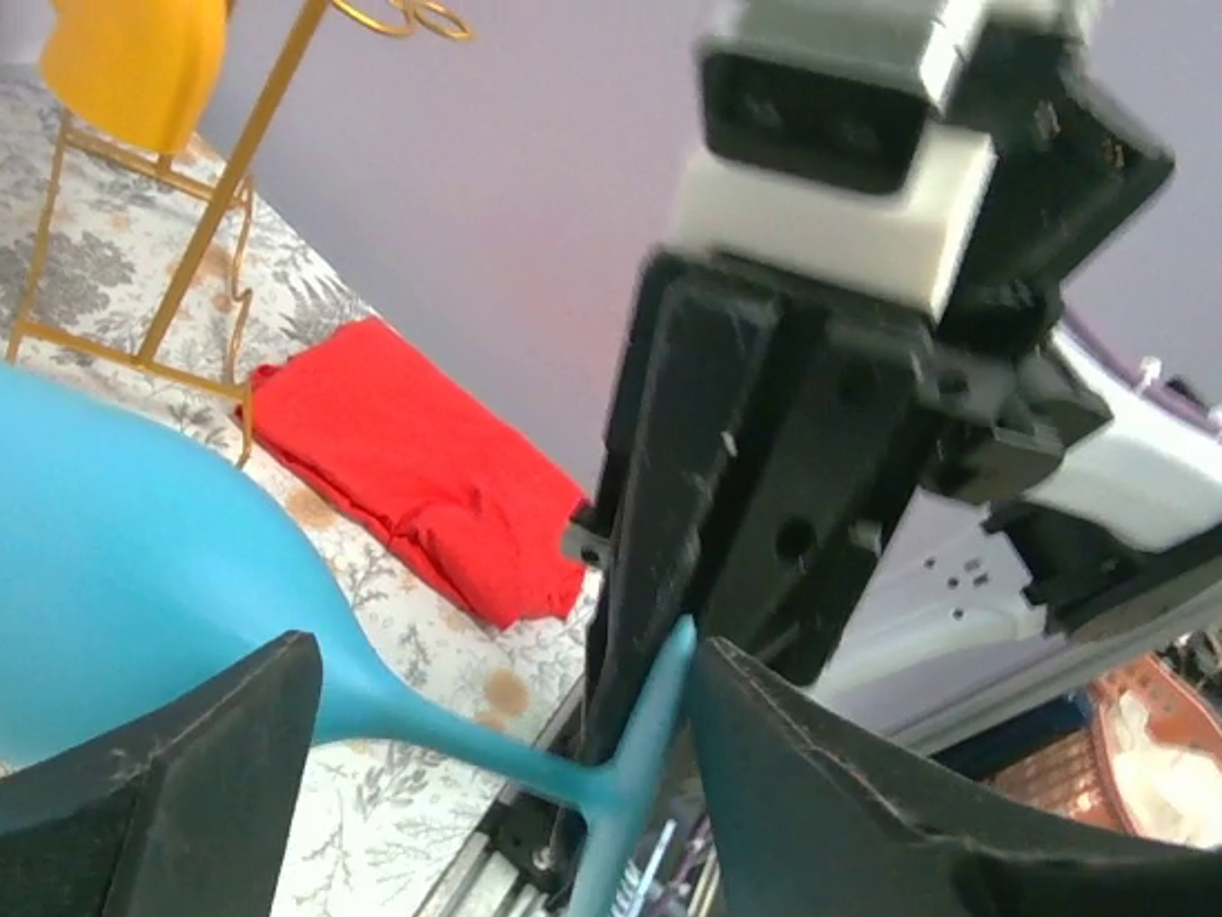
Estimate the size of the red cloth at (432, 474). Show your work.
Actual span ≈ 30.8 cm
Opposite edges: (294, 359), (578, 596)
Span in pixels = √((578 − 294)² + (596 − 359)²) = 370 px
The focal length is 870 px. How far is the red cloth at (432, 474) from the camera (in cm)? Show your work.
Distance from the camera = focal length × actual span ÷ span in pixels = 870 × 30.8 ÷ 370 = 72.4 cm
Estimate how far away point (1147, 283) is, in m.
0.61
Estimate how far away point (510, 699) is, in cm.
65.9
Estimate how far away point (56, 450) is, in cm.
16.1
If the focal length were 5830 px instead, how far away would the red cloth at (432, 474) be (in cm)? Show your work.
Distance from the camera = focal length × actual span ÷ span in pixels = 5830 × 30.8 ÷ 370 = 485.3 cm
